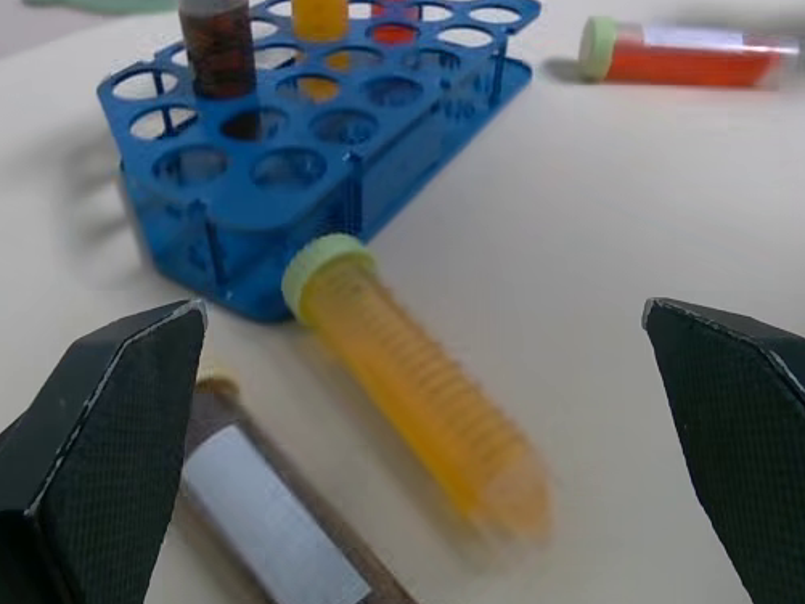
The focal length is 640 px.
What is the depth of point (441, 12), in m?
0.382
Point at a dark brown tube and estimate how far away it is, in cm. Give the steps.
Position in the image: (341, 601)
Opposite edges: (251, 579), (332, 511)
Size in the image = √((332 - 251)² + (579 - 511)²) = 106 px
Real size ≈ 2.4 cm
Distance from the camera = focal length × real size / size in the image = 640 × 2.4 / 106 = 14.5 cm
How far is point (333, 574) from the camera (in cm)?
14.5
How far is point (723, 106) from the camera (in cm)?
34.9
